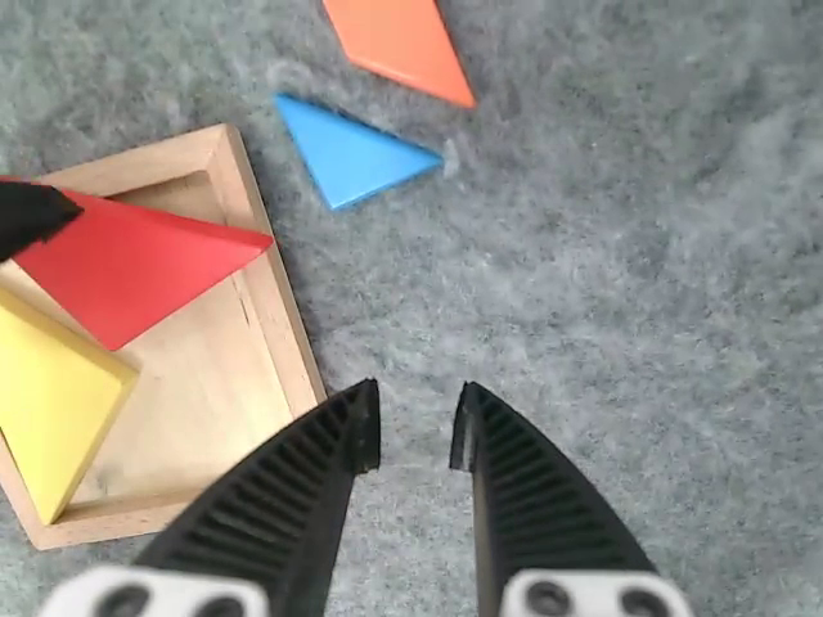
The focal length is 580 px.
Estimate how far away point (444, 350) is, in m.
0.179
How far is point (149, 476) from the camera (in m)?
0.205
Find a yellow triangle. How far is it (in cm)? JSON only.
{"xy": [64, 386], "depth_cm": 18.7}
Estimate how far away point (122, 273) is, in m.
0.163
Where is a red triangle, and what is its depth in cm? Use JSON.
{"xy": [126, 264], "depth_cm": 16.1}
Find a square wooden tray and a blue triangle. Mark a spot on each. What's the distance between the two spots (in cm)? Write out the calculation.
Square wooden tray: pixel (226, 366), depth ≈ 18.9 cm
Blue triangle: pixel (352, 160), depth ≈ 15.7 cm
Gap in the image plane ≈ 7.4 cm
Depth gap = 18.9 - 15.7 = 3.2 cm
Distance = sqrt(gap in the image plane^2 + depth gap^2) = sqrt(7.4^2 + 3.2^2) = 8.1 cm
